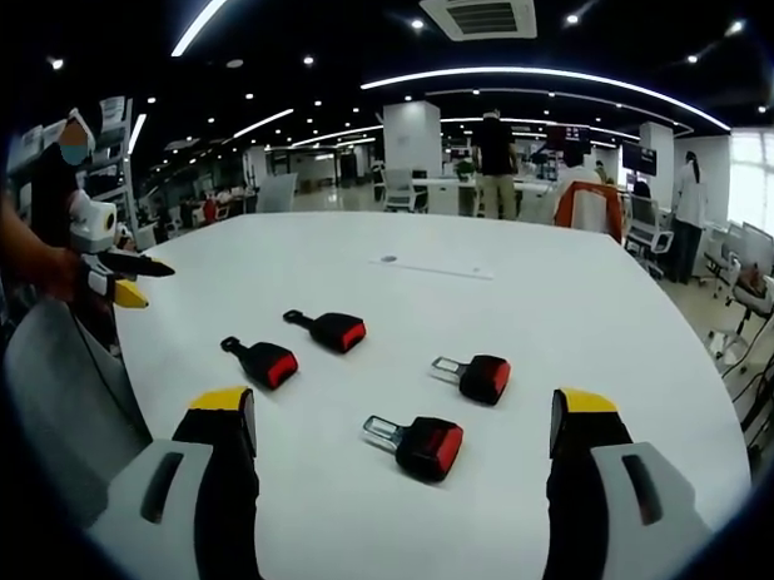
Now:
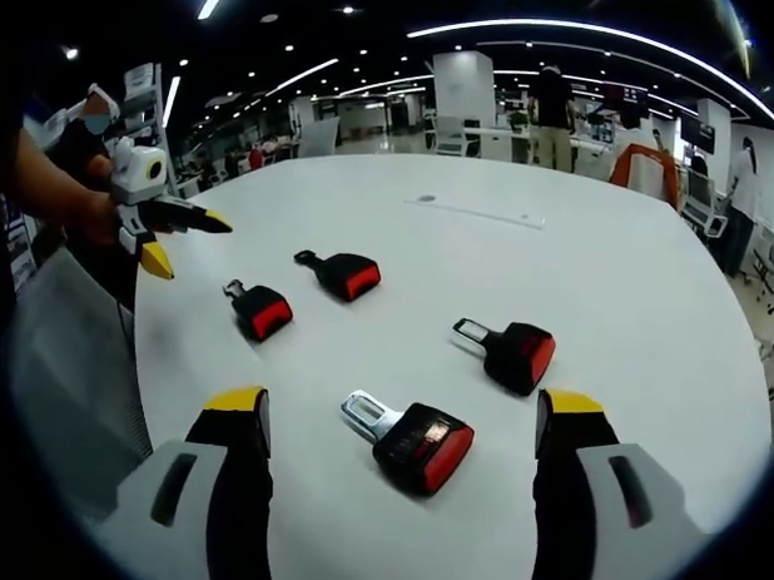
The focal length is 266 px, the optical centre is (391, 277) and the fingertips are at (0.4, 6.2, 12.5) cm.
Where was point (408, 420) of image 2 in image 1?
[416, 429]
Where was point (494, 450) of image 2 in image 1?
[478, 443]
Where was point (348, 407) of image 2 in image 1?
[367, 427]
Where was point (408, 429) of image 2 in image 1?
[418, 431]
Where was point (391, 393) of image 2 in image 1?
[395, 416]
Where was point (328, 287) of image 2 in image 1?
[322, 341]
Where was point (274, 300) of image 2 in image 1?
[283, 354]
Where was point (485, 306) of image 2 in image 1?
[452, 346]
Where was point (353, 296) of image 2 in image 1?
[347, 348]
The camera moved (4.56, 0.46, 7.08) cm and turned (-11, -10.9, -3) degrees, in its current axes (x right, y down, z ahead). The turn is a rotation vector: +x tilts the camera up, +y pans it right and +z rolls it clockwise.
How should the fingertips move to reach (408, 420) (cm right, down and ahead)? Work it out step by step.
Match in image 1: (416, 429)
Lens distortion: noticeable, but triangulation still works here
With the camera's turn undone = (416, 429) rotated by (11, 10.9, 3) degrees = (458, 373)
Shift in x = 458 - 408 = 50 px
Pixels from centre = 458 - 391 = 67 px
Depth = (focal length * move right - pixels from centre * move ahead) / shift = (266 * 4.56 - 67 * 7.08) / 50 = (1212.96 - 474.36) / 50 = 738.6 / 50 = 14.8 cm
Right of the camera ≈ 1.1 cm
Down from the camera ≈ 8.9 cm
Offset = (right, down, depth) - fingertips = (1.1, 8.9, 14.8) - (0.4, 6.2, 12.5) = (0.7, 2.7, 2.3) cm
If I closed now, would that point be between the fingertips? no
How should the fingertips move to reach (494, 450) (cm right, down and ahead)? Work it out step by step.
Match in image 1: (478, 443)
Lens distortion: too large to triangulate
Depth ≈ 14.1 cm
Right of the camera ≈ 6.9 cm
Down from the camera ≈ 11.6 cm
Offset = (right, down, depth) - fingertips = (6.9, 11.6, 14.1) - (0.4, 6.2, 12.5) = (6.5, 5.4, 1.6) cm
If I closed now, would that point be between the fingertips? no
